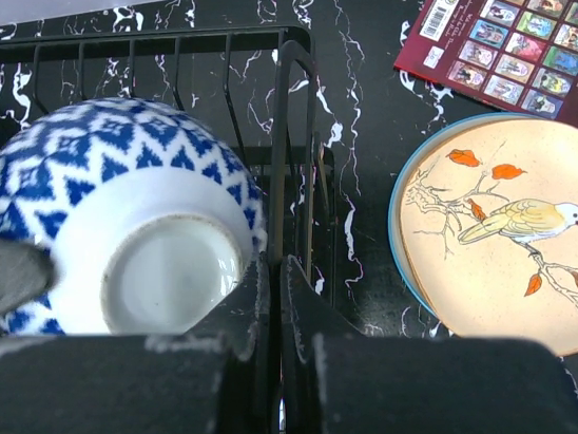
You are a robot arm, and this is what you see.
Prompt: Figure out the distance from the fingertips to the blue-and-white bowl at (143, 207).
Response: 0.049 m.

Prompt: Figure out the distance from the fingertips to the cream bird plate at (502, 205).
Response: 0.293 m.

